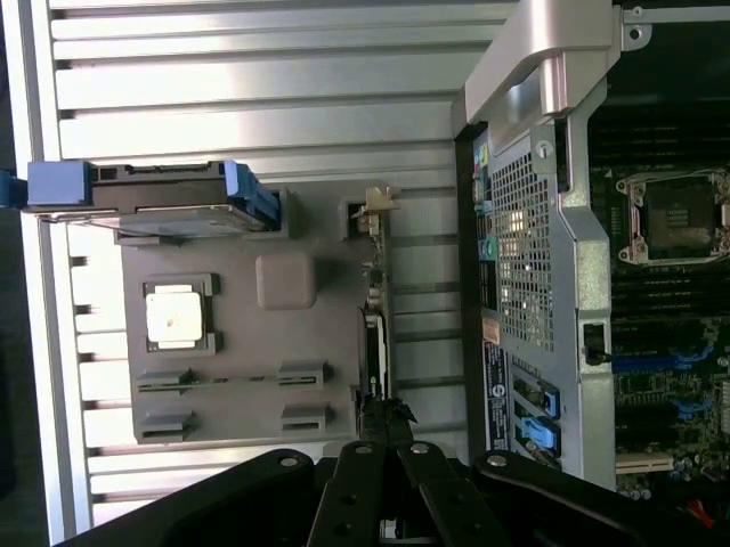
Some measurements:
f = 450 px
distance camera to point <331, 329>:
370mm
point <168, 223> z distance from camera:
265mm
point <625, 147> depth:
359mm
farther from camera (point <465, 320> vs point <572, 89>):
point <465, 320>
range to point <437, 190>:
374mm
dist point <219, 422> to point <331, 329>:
119mm
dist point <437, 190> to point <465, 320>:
110mm
